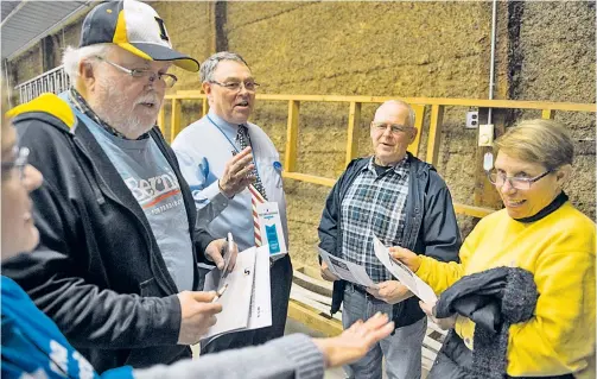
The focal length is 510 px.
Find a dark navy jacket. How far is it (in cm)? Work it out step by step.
Location: (417, 232)
Edges: (326, 251), (452, 206)
Size in pixels = sqrt((452 - 326)**2 + (251 - 206)**2) = 134 px
Actual size ~ 39.9 cm
Depth = focal length * actual size / size in pixels = 510 * 39.9 / 134 = 151.9 cm
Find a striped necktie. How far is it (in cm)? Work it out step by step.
Location: (253, 188)
Edges: (243, 125), (261, 244)
Size in pixels = sqrt((261 - 243)**2 + (244 - 125)**2) = 120 px
Actual size ~ 38.9 cm
Depth = focal length * actual size / size in pixels = 510 * 38.9 / 120 = 165.3 cm
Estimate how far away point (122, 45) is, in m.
1.072
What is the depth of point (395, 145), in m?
1.600
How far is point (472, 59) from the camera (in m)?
2.115
